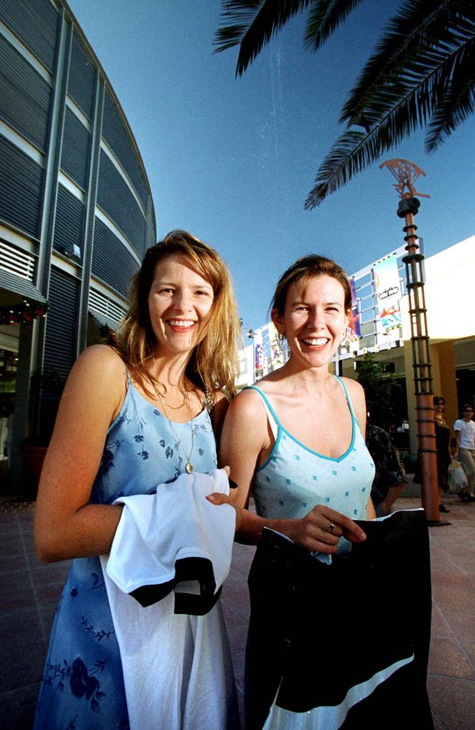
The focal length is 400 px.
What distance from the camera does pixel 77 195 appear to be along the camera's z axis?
1022 centimetres

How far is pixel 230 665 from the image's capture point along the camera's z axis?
110cm

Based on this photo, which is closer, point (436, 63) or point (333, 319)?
point (333, 319)

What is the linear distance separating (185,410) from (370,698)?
0.88m

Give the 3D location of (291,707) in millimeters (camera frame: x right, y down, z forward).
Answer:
(115, 734, 859)

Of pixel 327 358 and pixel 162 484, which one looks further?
pixel 327 358

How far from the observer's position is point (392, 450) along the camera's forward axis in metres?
2.64

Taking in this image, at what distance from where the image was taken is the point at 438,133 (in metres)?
4.54

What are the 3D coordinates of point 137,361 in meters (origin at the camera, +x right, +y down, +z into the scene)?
(-0.30, -0.01, 1.22)

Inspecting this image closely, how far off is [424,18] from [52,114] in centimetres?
856

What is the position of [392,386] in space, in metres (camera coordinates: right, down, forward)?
(4.92, 0.68, 12.72)

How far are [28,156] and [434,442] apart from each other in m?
9.59

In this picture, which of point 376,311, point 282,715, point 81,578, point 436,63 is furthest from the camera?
point 376,311

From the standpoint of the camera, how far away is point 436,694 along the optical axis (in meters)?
2.19

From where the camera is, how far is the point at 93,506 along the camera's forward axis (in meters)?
0.95

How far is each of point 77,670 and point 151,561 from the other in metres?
0.42

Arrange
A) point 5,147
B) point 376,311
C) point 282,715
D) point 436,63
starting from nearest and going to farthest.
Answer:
point 282,715, point 436,63, point 5,147, point 376,311

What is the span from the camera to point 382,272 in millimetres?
13617

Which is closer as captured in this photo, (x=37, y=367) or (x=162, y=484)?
(x=162, y=484)

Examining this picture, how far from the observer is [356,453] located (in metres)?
1.41

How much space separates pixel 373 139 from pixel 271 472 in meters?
4.50

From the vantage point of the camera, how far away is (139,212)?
14938 mm

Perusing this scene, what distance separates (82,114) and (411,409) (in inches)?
495
